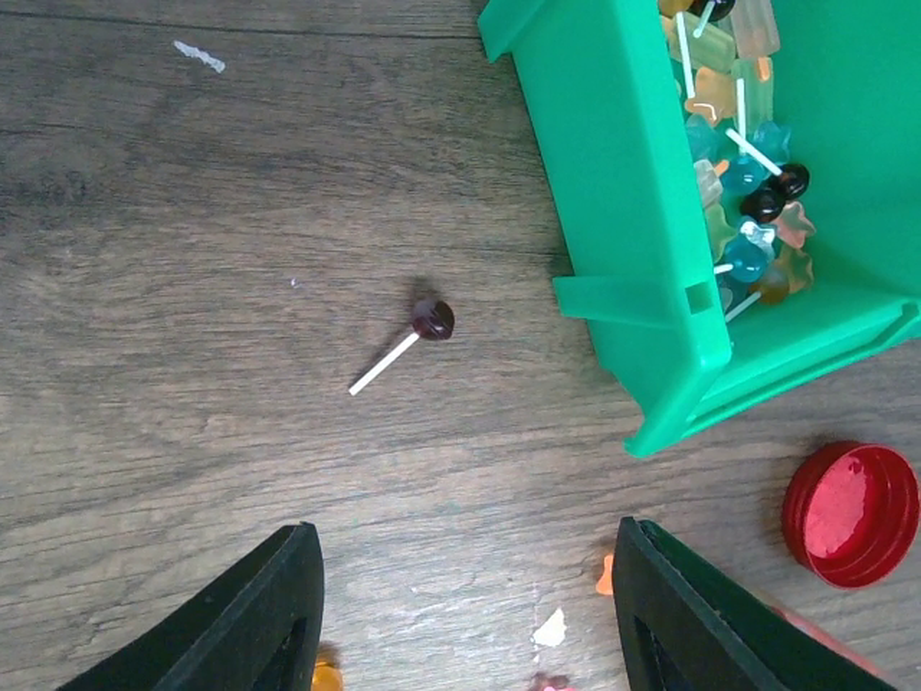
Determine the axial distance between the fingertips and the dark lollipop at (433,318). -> About 9.7 cm, forward only.
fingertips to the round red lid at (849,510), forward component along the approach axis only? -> It's 12.9 cm.
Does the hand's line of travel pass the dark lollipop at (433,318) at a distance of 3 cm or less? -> Yes.
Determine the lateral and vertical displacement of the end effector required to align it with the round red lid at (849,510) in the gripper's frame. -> Move the gripper 17.5 cm to the right and 10.2 cm down.
